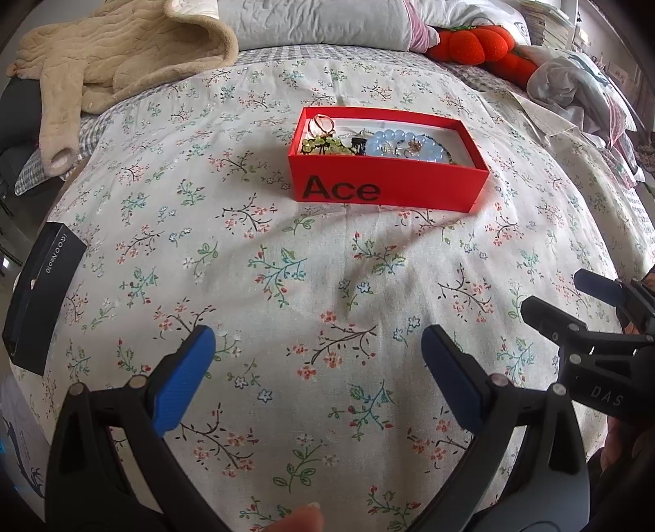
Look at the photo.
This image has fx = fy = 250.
The distance from the camera to the surface at [280, 319] is 7 inches.
The distance from the camera to the surface at [495, 303] is 7 inches.
The distance from the camera to the surface at [292, 232] is 8 inches.
The distance from the camera to the surface at [353, 253] is 8 inches.
The distance from the camera to the surface at [240, 270] is 8 inches.
